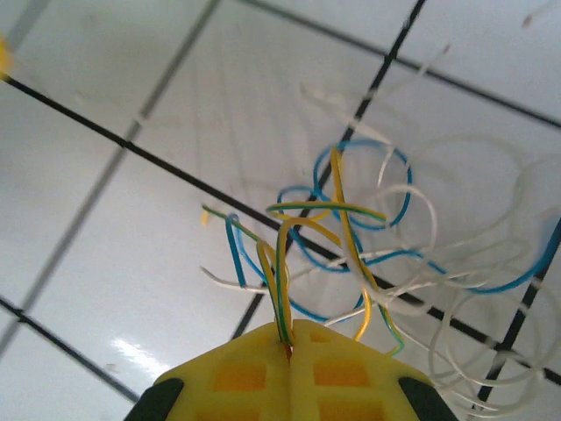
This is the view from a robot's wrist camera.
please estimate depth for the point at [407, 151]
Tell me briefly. Around 16.0 centimeters.
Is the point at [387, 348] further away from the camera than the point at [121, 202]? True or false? False
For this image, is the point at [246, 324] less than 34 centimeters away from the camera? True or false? True
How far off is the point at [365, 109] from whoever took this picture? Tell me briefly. It's about 16.6 centimeters away.
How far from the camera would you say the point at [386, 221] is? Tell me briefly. I'd estimate 15.5 centimeters.
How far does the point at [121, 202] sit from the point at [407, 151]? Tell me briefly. Approximately 14.2 centimeters.
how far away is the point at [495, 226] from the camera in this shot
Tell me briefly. It's 14.9 centimeters away.
